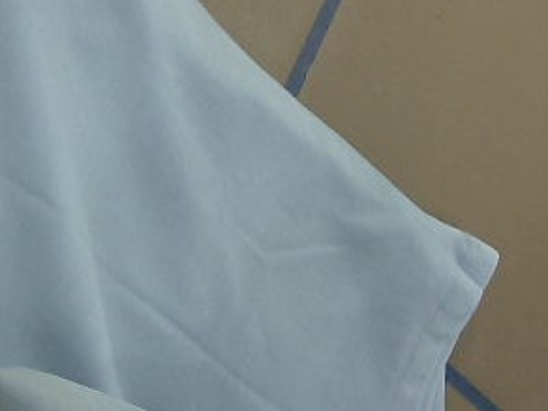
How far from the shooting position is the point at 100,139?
381mm

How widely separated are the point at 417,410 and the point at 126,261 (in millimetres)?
202

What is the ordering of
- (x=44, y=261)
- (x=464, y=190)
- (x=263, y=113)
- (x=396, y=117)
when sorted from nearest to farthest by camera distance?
(x=44, y=261), (x=263, y=113), (x=396, y=117), (x=464, y=190)

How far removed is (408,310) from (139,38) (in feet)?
0.717

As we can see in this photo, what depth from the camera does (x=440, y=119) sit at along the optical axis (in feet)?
1.788

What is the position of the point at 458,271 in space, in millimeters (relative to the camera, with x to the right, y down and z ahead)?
(108, 38, 534)

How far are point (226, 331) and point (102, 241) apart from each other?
7.9 centimetres

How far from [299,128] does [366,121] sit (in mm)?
55

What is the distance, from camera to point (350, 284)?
47.6 centimetres

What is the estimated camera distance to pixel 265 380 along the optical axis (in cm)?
43.0

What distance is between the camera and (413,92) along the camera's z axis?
20.86 inches

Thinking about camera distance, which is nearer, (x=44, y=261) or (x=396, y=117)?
(x=44, y=261)

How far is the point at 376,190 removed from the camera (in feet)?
1.630

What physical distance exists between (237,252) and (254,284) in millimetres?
18

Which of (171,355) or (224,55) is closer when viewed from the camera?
(171,355)

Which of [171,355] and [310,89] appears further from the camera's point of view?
[310,89]

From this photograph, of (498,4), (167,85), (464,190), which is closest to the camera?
(167,85)

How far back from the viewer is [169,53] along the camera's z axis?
16.15 inches

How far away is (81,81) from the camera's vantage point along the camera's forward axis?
1.234 ft

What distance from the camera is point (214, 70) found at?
0.428 m

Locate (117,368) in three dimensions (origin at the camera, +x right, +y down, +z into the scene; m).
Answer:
(-0.068, 0.070, 0.375)

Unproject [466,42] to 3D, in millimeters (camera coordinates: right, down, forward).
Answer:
(123, -105, 572)

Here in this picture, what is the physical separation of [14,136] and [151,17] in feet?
0.307
